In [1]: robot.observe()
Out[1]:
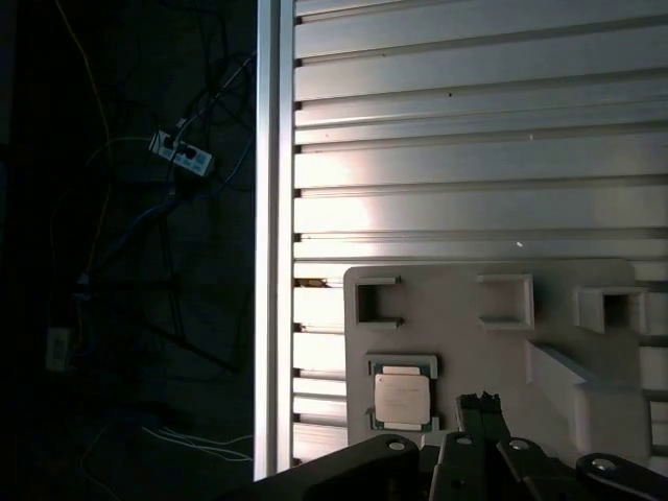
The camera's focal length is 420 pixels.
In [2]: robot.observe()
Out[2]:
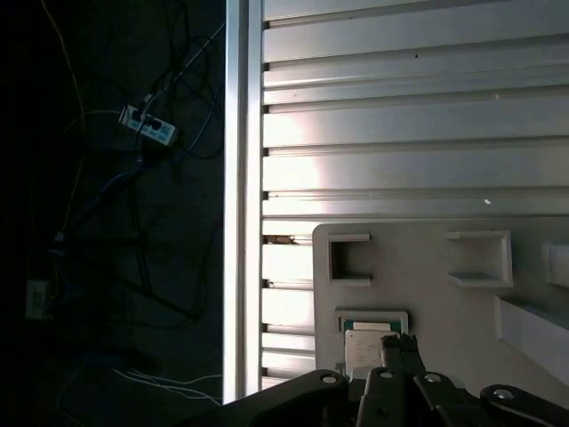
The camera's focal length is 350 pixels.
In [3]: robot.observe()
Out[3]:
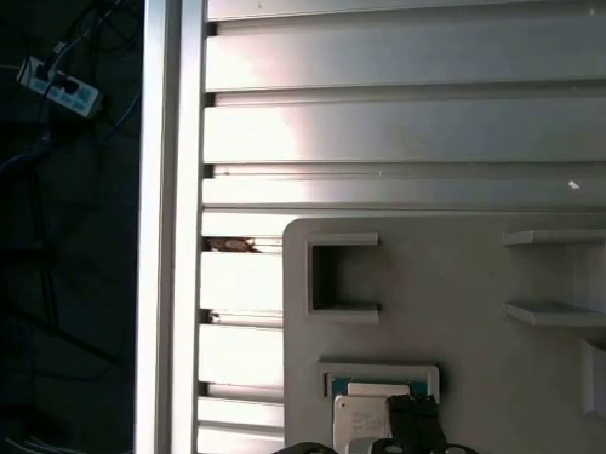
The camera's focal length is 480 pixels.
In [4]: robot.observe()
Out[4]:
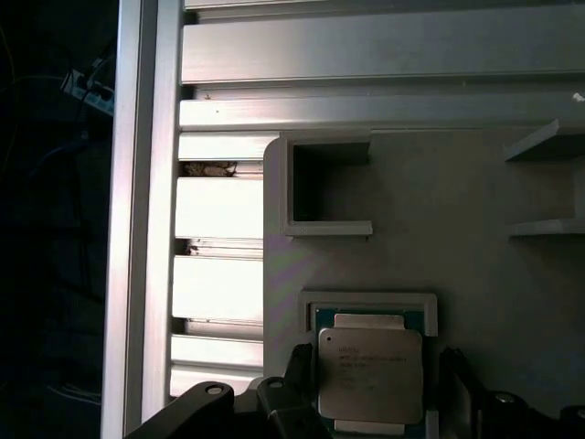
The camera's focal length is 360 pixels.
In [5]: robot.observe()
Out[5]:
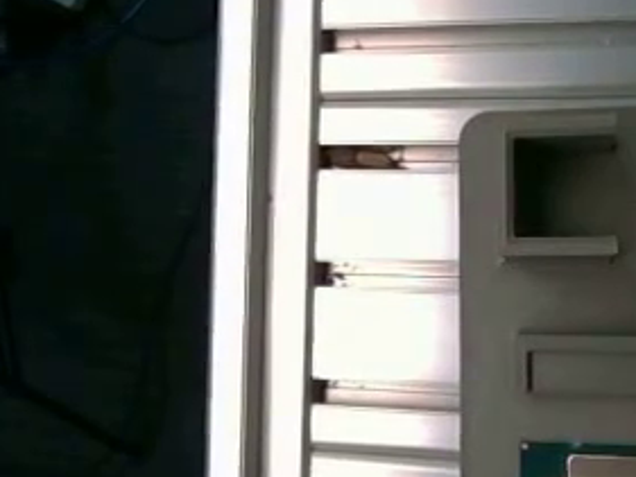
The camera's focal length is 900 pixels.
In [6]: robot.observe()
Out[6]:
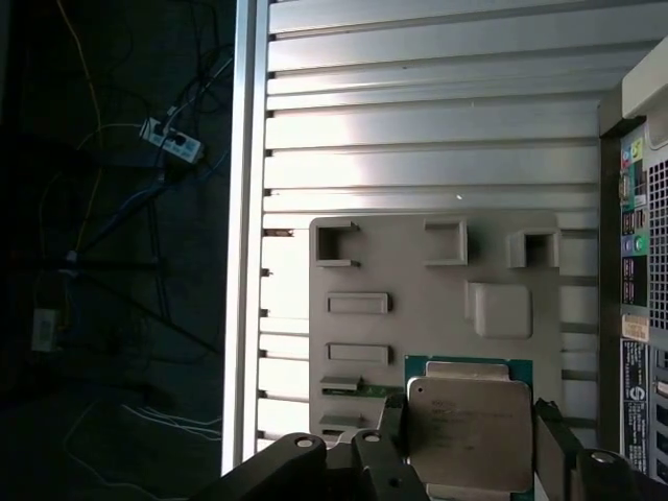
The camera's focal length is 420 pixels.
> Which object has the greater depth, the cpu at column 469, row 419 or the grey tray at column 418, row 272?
The grey tray
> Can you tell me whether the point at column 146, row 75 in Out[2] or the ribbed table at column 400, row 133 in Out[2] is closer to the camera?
The ribbed table at column 400, row 133 in Out[2]
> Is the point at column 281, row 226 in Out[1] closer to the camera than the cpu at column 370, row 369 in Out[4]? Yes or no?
No
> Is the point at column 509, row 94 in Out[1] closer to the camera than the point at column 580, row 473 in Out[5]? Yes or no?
No
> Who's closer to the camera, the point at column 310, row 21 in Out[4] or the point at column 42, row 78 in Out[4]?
The point at column 310, row 21 in Out[4]
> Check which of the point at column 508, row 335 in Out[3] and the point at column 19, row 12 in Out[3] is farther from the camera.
The point at column 19, row 12 in Out[3]
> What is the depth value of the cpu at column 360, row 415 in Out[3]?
Approx. 0.22 metres
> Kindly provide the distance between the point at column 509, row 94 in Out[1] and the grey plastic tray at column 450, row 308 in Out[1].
Approx. 0.17 metres
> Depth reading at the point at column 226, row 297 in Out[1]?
Approx. 1.26 metres
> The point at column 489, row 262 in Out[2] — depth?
Approx. 0.26 metres
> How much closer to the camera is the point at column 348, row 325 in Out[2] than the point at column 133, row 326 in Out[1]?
1.06 metres
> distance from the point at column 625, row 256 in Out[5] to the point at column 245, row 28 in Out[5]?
Approx. 0.15 metres
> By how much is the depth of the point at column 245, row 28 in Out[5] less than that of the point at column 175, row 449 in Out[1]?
0.98 metres
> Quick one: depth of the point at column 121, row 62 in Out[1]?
Approx. 1.37 metres
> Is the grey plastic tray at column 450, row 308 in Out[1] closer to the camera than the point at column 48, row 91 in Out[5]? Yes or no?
Yes
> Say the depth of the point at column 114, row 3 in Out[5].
Approx. 1.25 metres
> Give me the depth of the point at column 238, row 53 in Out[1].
Approx. 1.26 metres
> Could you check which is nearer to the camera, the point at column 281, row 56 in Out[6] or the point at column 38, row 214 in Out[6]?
The point at column 281, row 56 in Out[6]
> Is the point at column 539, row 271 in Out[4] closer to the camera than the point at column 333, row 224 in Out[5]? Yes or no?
Yes
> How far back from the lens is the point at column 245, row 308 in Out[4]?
Approx. 0.18 metres
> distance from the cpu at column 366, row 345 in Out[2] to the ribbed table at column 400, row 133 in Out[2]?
Approx. 0.17 metres
